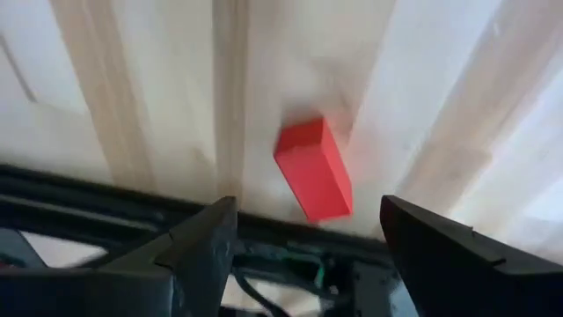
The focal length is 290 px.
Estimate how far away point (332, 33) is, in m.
0.142
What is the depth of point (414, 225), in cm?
8.4
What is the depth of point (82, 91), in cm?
18.4
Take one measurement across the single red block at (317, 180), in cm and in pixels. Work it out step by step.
Real size ≈ 6.4 cm
Endpoints: (294, 124), (333, 218)
Size in pixels = √((333 - 294)² + (218 - 124)²) = 102 px
